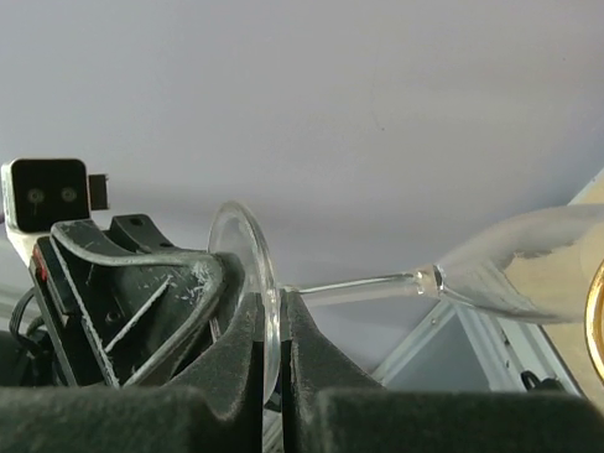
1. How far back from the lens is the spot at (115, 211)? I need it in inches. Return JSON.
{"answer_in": 24.3}
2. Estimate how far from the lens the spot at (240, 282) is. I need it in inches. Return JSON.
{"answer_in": 6.9}
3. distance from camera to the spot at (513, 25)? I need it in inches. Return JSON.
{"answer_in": 19.3}
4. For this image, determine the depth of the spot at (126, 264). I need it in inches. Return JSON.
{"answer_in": 8.3}
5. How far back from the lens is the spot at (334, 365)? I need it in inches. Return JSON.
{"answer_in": 3.5}
